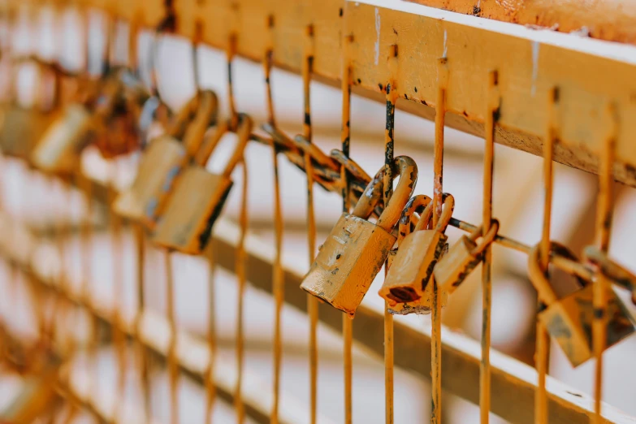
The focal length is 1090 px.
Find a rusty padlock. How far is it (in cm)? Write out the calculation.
Location: (359, 244)
Endpoints: (325, 300), (411, 159)
Size in pixels = √((411 − 325)² + (300 − 159)²) = 165 px
Physical size ≈ 7.2 cm
Distance from the camera = focal length × physical size ÷ size in pixels = 1090 × 7.2 ÷ 165 = 47.6 cm
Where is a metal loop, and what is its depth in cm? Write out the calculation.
Location: (400, 192)
Endpoints: (387, 231), (410, 157)
Size in pixels = √((410 − 387)² + (231 − 157)²) = 77 px
Physical size ≈ 3.3 cm
Distance from the camera = focal length × physical size ÷ size in pixels = 1090 × 3.3 ÷ 77 = 46.7 cm
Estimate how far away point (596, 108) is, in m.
0.413
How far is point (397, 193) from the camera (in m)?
0.475
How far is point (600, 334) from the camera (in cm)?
40.8
